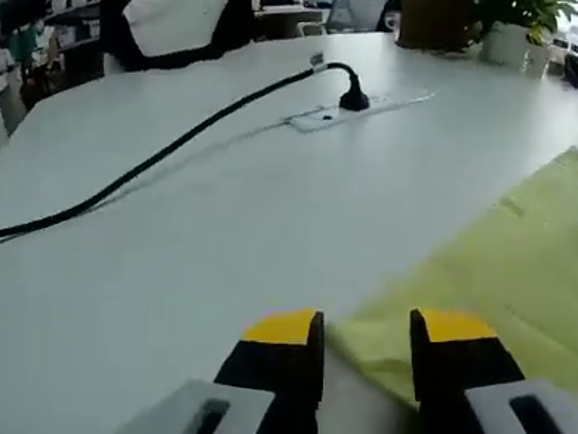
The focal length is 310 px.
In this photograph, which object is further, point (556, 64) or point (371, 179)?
point (556, 64)

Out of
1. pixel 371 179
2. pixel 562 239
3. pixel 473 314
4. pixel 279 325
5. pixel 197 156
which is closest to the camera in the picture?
pixel 279 325

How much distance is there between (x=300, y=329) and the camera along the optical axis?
0.100 meters

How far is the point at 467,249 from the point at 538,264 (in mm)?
50

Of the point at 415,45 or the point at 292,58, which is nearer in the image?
the point at 292,58

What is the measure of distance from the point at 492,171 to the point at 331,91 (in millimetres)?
261

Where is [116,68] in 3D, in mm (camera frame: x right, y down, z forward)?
(-485, -351, 665)

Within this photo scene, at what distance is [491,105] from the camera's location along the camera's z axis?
1.221 feet

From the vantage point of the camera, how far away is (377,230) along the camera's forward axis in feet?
0.643

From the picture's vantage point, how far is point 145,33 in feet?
2.228

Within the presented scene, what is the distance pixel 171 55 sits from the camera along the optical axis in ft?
2.214

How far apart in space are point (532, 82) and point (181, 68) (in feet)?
2.698

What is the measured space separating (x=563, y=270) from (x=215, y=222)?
235 mm

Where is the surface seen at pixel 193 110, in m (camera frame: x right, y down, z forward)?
(-0.134, -0.135, 0.387)

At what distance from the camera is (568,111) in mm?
370

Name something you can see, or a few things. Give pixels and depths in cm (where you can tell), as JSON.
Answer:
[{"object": "black cable", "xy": [153, 162]}, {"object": "white worktop", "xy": [183, 251], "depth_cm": 19.3}, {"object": "power strip", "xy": [332, 113], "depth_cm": 35.1}]

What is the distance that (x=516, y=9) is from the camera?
506 millimetres

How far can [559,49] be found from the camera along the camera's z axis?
55.6cm
